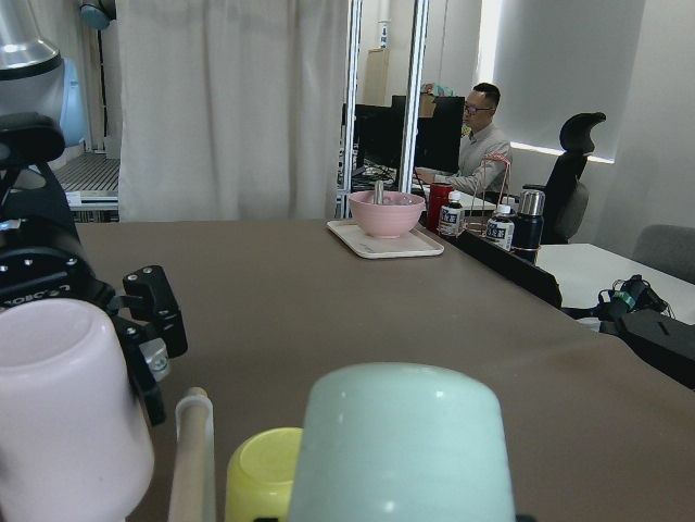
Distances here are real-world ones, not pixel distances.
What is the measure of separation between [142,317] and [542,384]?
0.548 m

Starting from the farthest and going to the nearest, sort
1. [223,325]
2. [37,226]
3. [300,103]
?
[300,103], [223,325], [37,226]

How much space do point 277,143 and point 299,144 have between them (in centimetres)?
8.3

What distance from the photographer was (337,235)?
1277mm

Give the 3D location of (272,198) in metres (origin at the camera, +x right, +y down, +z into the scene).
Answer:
(-0.304, -0.241, 1.985)

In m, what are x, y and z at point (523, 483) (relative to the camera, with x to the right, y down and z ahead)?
(0.167, 0.214, 0.479)

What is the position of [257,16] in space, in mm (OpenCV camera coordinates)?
(-324, -864, 1789)

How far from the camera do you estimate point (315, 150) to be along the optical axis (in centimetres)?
194.0

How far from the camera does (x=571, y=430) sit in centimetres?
56.3

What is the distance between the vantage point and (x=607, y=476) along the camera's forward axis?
49.3 cm

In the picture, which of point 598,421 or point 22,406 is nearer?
point 22,406

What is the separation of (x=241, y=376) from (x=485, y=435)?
0.548 m

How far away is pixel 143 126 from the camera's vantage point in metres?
1.777

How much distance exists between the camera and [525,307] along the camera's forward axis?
2.935 ft

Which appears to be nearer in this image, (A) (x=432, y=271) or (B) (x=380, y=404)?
(B) (x=380, y=404)

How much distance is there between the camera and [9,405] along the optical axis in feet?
0.552

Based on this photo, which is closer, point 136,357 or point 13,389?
point 13,389

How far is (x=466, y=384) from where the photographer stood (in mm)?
132

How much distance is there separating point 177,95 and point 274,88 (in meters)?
0.346

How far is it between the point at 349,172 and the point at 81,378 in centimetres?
191.9

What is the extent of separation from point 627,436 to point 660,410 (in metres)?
0.087

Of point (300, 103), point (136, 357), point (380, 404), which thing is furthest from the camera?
point (300, 103)

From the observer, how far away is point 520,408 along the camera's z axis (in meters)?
0.597
